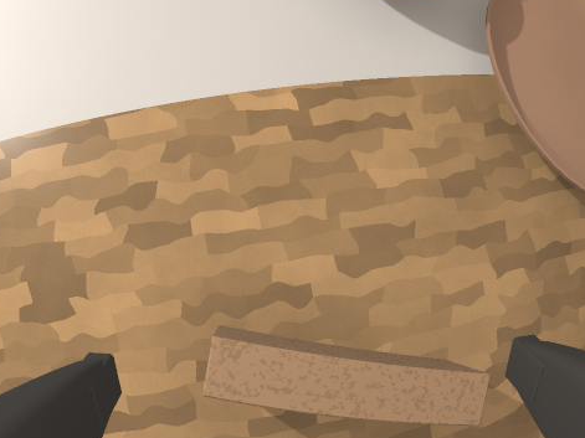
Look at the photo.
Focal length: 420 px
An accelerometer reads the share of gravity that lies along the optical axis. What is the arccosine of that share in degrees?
Approx. 11°
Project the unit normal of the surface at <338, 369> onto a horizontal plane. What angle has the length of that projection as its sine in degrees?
Approx. 0°
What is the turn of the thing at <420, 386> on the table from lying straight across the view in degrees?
Approx. 10°
